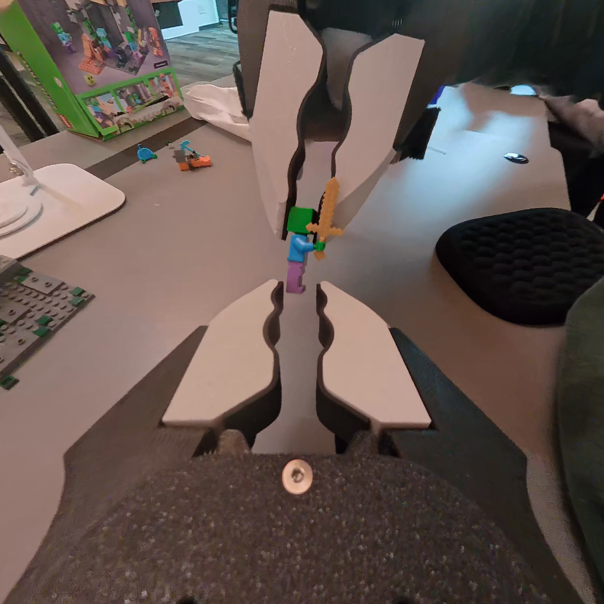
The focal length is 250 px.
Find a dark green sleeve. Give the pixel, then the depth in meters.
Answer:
(585, 392), 0.149 meters

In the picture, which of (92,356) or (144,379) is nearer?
(144,379)

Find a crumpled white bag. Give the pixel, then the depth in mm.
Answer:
[217, 103], 445 mm

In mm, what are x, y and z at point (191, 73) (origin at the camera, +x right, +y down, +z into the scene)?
(-1325, -2743, 3046)

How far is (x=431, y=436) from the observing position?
0.060m

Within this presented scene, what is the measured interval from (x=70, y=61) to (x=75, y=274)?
33.7 centimetres

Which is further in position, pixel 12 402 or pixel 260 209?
pixel 260 209

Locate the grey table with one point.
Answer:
(163,254)

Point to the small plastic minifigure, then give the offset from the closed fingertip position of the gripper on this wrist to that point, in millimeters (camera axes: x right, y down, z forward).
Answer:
(297, 250), offset (-1, -16, -19)

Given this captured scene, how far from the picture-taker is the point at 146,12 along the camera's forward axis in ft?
1.318

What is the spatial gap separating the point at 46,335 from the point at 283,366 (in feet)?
0.626

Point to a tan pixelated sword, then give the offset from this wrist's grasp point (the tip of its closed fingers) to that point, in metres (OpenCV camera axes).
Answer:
(328, 217), offset (0.014, -0.030, -0.027)

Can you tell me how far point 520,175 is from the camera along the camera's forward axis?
36.6 cm

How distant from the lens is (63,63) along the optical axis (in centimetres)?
34.3

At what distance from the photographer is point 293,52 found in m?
0.109

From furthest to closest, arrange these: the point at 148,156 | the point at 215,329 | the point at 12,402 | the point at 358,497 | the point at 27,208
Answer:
the point at 148,156
the point at 27,208
the point at 12,402
the point at 215,329
the point at 358,497

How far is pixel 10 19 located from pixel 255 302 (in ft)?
1.762

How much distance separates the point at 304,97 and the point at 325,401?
12.5 cm

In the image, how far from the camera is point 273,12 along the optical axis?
4.20 inches

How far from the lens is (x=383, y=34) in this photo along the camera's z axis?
0.109m

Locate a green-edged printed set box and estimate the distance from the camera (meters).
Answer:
[98,68], 0.375 meters

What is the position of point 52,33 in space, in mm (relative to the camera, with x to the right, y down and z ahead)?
(-321, -345, 326)

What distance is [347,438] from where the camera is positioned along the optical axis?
72 mm
